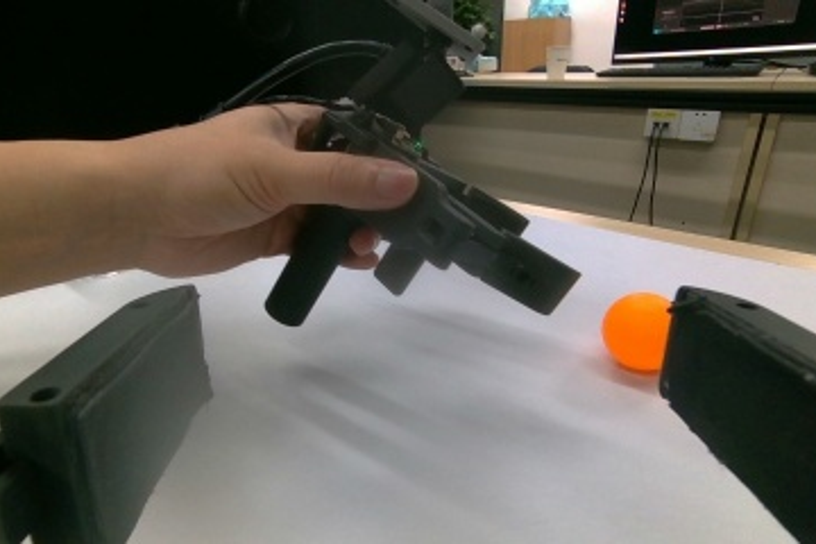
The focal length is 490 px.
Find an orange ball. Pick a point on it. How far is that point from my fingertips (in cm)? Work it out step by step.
Where the fingertips would meet: pixel (425, 300), depth ≈ 11.2 cm
Orange ball: pixel (635, 323), depth ≈ 24.3 cm
Forward = object depth - fingertip depth = 24.3 - 11.2 = 13.1 cm
Right of the fingertips ≈ 11.4 cm
Down from the fingertips ≈ 1.9 cm
Distance = √(forward² + right² + down²) = √(13.1² + 11.4² + 1.9²) = 17.5 cm
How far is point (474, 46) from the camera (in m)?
0.21
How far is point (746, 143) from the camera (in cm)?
125.8
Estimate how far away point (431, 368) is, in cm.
26.7
